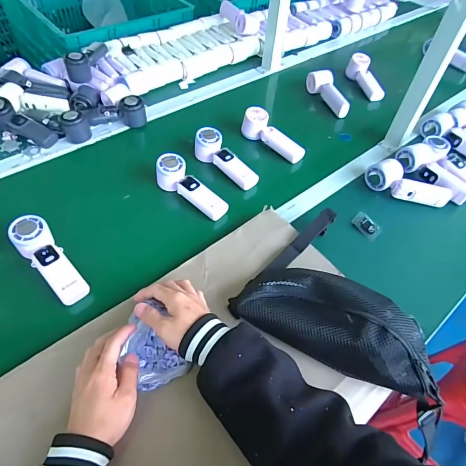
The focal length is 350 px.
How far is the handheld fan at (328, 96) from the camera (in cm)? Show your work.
Endpoints: (314, 71), (340, 118)
True span ≈ 14.3 cm
Apparent span = √((340 - 314)² + (118 - 71)²) = 54 px
Depth = focal length · true span / apparent span = 350 · 14.3 / 54 = 92.7 cm
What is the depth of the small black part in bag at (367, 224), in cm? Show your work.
Endpoints: (355, 215), (377, 236)
True span ≈ 6.0 cm
Apparent span = √((377 - 355)² + (236 - 215)²) = 30 px
Depth = focal length · true span / apparent span = 350 · 6.0 / 30 = 70.0 cm
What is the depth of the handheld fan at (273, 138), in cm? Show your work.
Endpoints: (245, 110), (297, 162)
True span ≈ 16.8 cm
Apparent span = √((297 - 245)² + (162 - 110)²) = 74 px
Depth = focal length · true span / apparent span = 350 · 16.8 / 74 = 79.5 cm
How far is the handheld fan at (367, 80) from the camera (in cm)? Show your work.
Endpoints: (354, 53), (375, 101)
True span ≈ 15.1 cm
Apparent span = √((375 - 354)² + (101 - 53)²) = 52 px
Depth = focal length · true span / apparent span = 350 · 15.1 / 52 = 101.6 cm
